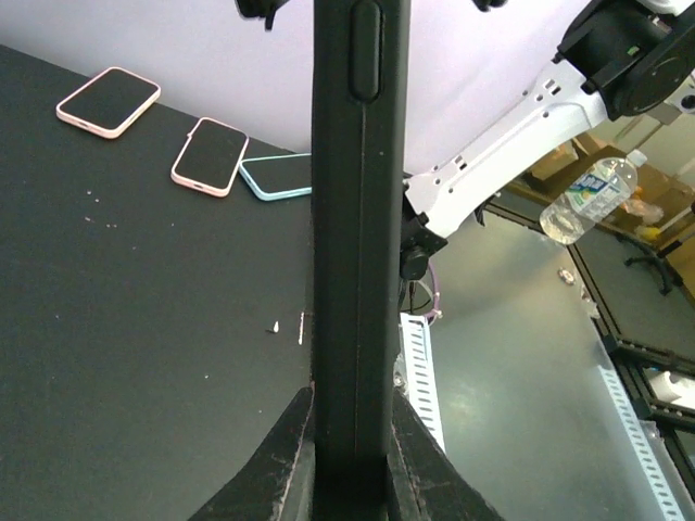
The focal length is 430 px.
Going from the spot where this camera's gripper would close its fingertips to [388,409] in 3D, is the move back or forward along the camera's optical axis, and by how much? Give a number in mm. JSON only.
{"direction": "back", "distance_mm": 26}

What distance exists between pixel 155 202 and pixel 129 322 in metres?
0.170

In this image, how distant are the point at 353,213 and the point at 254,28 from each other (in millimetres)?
663

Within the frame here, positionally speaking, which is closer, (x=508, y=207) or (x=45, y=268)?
(x=45, y=268)

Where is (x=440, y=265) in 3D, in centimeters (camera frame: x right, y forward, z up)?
(14.4, 67.8, -0.2)

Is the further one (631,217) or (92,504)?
(631,217)

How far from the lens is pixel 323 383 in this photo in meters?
0.068

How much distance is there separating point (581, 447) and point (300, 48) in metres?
0.690

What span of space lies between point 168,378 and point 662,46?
49.8 cm

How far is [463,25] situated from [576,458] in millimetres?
618

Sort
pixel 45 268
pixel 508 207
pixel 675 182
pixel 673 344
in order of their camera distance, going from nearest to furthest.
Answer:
pixel 45 268 → pixel 508 207 → pixel 673 344 → pixel 675 182

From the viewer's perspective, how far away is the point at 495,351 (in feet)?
1.995

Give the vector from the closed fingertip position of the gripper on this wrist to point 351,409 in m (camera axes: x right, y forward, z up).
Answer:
(0.000, -0.028, 0.010)

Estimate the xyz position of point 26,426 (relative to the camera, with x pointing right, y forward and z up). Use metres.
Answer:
(-0.245, 0.321, -0.123)

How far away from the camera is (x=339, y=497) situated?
6.0 cm

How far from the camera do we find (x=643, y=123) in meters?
2.815

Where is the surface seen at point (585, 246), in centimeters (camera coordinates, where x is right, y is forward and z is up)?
(161.3, 289.1, 11.6)

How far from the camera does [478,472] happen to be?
46.9 centimetres

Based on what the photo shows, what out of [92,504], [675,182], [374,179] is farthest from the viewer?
[675,182]

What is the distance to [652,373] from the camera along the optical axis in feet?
2.436

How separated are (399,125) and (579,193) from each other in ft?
3.071

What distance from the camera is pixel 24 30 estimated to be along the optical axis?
2.012 feet

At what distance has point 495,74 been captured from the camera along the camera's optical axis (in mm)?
679

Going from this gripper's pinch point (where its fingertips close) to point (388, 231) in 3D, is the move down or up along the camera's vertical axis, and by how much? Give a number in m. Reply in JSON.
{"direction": "up", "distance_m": 0.038}

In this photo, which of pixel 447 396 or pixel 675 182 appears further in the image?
pixel 675 182

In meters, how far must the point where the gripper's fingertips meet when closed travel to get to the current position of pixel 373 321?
0.039

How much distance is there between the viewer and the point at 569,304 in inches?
30.52
